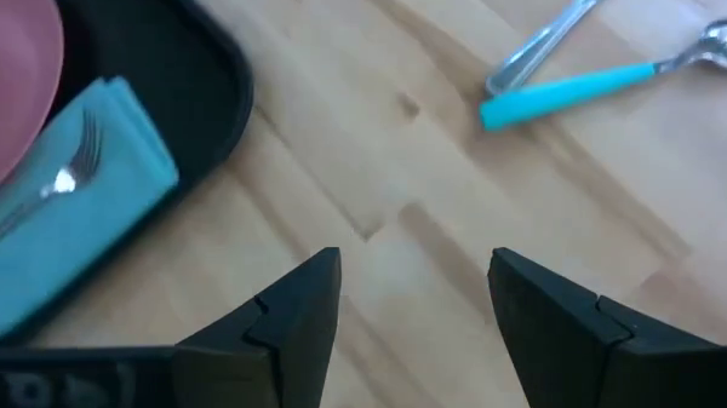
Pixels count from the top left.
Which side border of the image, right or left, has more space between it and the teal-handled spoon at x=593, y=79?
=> left
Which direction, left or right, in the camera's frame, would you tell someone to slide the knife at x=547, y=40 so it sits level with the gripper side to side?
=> left
